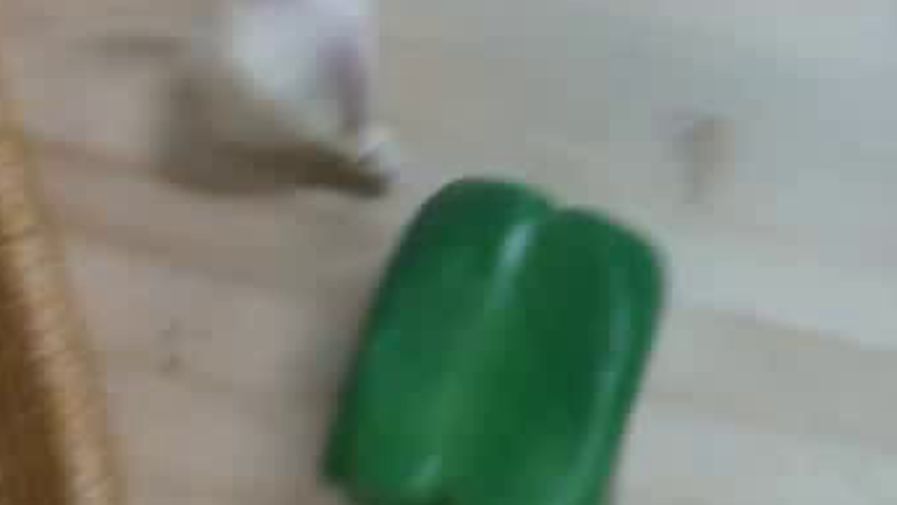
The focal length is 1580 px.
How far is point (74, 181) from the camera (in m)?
0.386
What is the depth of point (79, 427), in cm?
30.8
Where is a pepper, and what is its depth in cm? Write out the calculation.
Location: (508, 336)
Edges: (359, 347), (629, 411)
Span in pixels = √((629 - 359)² + (411 - 347)²) = 277 px
True span ≈ 5.7 cm
Depth = focal length × true span / span in pixels = 1580 × 5.7 / 277 = 32.5 cm
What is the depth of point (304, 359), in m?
0.379
